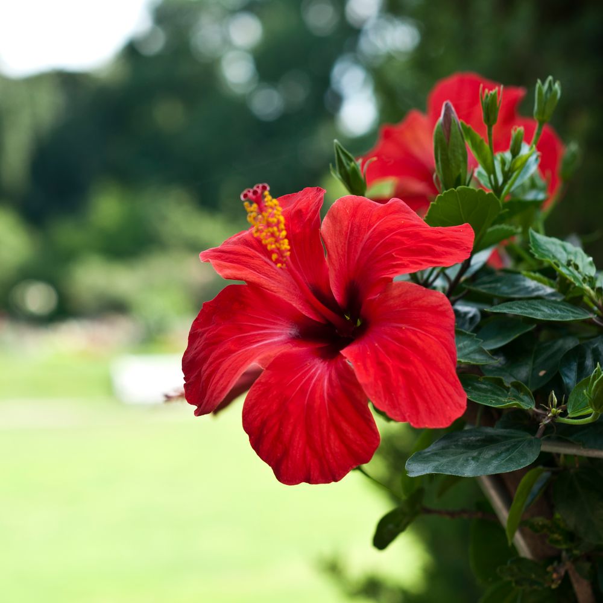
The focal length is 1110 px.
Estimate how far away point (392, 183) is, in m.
0.609
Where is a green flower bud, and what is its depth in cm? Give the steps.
Location: (450, 149)
Edges: (446, 101), (452, 187)
Apparent size = sqrt((452 - 446)^2 + (187 - 101)^2) = 86 px
True size: about 3.9 cm
Distance = focal length * true size / apparent size = 1110 * 3.9 / 86 = 50.3 cm
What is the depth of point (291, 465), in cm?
42.9
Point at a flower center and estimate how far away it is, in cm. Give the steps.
Location: (267, 222)
Edges: (253, 187), (284, 266)
Apparent size = sqrt((284 - 253)^2 + (266 - 187)^2) = 85 px
True size: about 3.7 cm
Distance = focal length * true size / apparent size = 1110 * 3.7 / 85 = 48.3 cm
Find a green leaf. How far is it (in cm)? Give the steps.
Location: (476, 453)
Edges: (407, 462), (539, 445)
Apparent size = sqrt((539 - 407)^2 + (462 - 445)^2) = 133 px
True size: about 5.3 cm
Distance = focal length * true size / apparent size = 1110 * 5.3 / 133 = 44.2 cm
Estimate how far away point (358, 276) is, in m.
0.475
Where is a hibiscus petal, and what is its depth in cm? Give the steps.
Location: (383, 246)
Edges: (327, 252), (473, 236)
Apparent size = sqrt((473 - 327)^2 + (252 - 236)^2) = 147 px
True size: about 6.1 cm
Distance = focal length * true size / apparent size = 1110 * 6.1 / 147 = 46.1 cm
